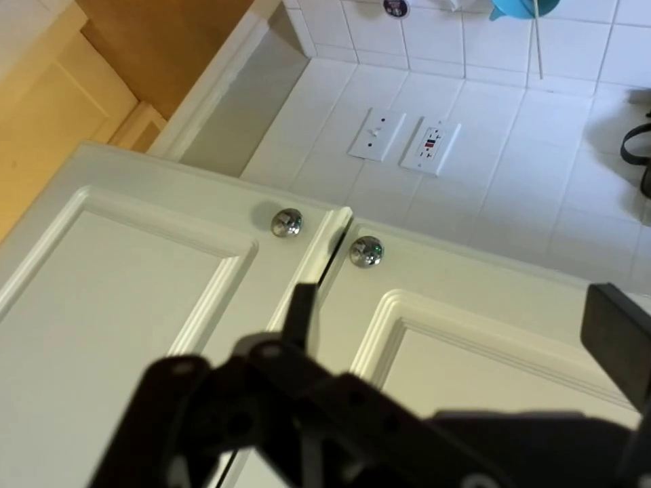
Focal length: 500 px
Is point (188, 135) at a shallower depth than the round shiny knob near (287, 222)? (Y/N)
N
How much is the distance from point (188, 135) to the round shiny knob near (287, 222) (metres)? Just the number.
0.660
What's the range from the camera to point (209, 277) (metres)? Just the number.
0.455
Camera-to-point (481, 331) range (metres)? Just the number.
0.371
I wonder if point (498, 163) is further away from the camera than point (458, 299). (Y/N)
Y
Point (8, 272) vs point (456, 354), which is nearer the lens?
point (456, 354)
